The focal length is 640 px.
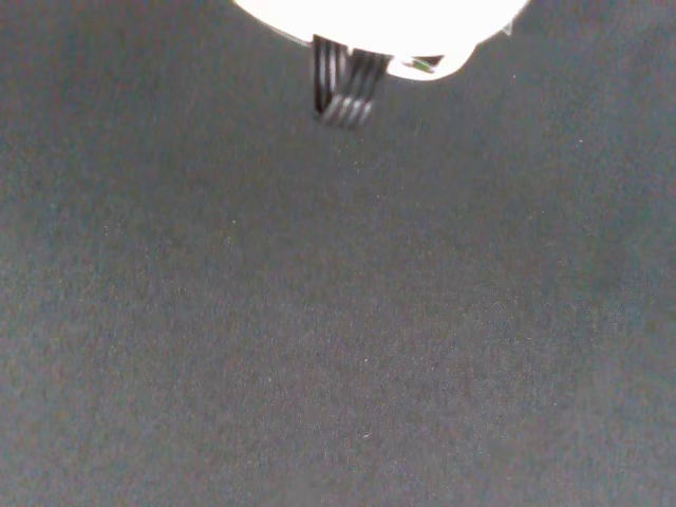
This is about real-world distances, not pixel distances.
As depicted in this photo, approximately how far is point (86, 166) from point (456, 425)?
175mm

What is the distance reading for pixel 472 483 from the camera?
26.0 cm

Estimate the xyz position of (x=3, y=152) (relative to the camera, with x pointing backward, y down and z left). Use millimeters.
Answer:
(-244, -38, 126)

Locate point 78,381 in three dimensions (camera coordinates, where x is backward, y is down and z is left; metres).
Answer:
(-0.253, 0.050, 0.102)

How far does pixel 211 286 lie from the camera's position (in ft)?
0.821

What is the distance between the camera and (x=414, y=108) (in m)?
0.244

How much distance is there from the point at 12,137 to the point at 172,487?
5.83 inches

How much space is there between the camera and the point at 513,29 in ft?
0.792

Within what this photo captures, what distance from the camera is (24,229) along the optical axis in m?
0.247

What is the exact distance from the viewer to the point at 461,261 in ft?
0.821

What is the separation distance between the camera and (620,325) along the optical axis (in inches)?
10.00

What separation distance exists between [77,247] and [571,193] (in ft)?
0.623

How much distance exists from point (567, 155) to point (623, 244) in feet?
0.134

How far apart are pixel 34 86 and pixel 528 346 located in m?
0.212

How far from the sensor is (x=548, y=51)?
243mm

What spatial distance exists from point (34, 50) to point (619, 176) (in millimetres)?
224

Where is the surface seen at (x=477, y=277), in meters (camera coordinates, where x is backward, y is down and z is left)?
(-0.251, 0.009, -0.053)

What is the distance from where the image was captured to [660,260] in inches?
9.91
